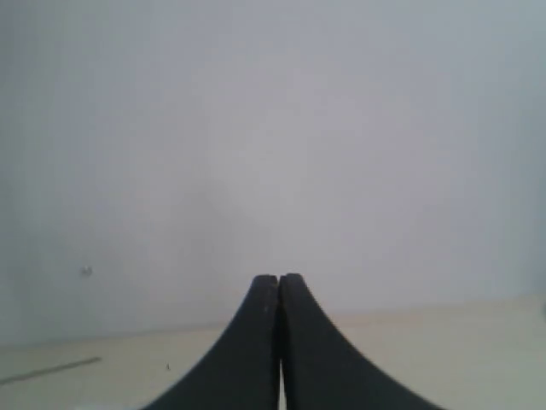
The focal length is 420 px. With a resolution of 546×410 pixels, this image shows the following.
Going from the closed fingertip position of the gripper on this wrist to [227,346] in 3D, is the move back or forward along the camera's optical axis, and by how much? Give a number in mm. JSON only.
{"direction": "back", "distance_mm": 40}

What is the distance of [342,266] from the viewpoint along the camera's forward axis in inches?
23.60

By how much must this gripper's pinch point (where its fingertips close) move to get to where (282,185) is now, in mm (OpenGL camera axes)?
(14, 37, -452)

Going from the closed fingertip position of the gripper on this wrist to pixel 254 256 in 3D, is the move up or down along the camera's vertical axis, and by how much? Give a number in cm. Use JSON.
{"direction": "down", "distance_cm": 6.2}

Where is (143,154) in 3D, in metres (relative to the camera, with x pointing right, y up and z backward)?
(-0.168, 0.045, -0.555)

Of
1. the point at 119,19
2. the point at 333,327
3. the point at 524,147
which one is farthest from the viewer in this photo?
the point at 524,147

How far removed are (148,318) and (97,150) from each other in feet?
0.798

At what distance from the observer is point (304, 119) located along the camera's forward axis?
21.89 inches

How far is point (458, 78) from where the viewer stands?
21.88 inches

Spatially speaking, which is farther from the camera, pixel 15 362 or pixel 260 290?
pixel 15 362

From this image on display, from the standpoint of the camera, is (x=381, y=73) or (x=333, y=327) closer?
(x=333, y=327)

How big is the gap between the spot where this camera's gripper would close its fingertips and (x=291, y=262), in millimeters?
480

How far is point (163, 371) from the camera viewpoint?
501 mm

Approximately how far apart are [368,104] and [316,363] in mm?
517

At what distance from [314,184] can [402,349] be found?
234 mm

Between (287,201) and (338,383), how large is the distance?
511 millimetres

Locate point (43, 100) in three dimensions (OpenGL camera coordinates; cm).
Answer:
(-28.8, 11.1, -53.5)

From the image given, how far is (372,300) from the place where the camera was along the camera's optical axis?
611 millimetres

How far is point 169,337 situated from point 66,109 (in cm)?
32.9

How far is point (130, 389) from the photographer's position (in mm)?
472

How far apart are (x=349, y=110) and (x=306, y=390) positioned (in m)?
0.519

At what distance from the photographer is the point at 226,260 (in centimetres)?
58.8

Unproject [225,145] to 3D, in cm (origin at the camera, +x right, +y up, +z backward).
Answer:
(-6.1, 5.7, -55.8)

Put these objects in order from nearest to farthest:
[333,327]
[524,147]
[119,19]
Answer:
[333,327]
[119,19]
[524,147]

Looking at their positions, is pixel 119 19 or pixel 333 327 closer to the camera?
pixel 333 327

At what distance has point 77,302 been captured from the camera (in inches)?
23.26

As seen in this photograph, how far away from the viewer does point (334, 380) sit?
0.223 ft
